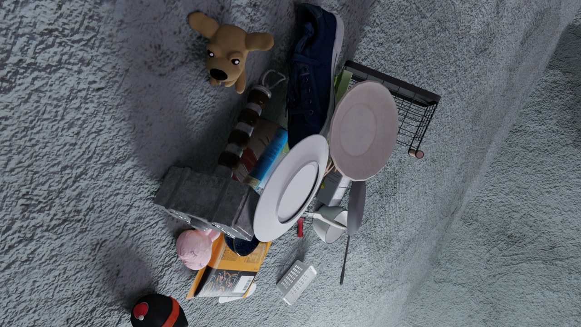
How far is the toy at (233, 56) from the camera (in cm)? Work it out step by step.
Edges: (187, 17), (274, 44)
Physical span ≈ 14.5 cm
Span in pixels = sqrt((274 - 187)^2 + (44 - 17)^2) = 91 px
Focal length ≈ 420 px
Distance = focal length * physical span / span in pixels = 420 * 14.5 / 91 = 66.9 cm
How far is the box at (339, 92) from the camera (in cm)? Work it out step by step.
Edges: (347, 70), (286, 152)
Physical span ≈ 20.5 cm
Span in pixels = sqrt((347 - 286)^2 + (152 - 70)^2) = 102 px
Distance = focal length * physical span / span in pixels = 420 * 20.5 / 102 = 84.4 cm
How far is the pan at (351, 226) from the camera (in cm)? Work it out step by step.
Edges: (354, 181), (342, 283)
Physical span ≈ 30.1 cm
Span in pixels = sqrt((354 - 342)^2 + (283 - 181)^2) = 103 px
Distance = focal length * physical span / span in pixels = 420 * 30.1 / 103 = 122.7 cm
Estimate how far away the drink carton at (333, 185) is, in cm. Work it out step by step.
Edges: (339, 172), (322, 203)
Physical span ≈ 9.9 cm
Span in pixels = sqrt((339 - 322)^2 + (203 - 172)^2) = 35 px
Distance = focal length * physical span / span in pixels = 420 * 9.9 / 35 = 118.8 cm
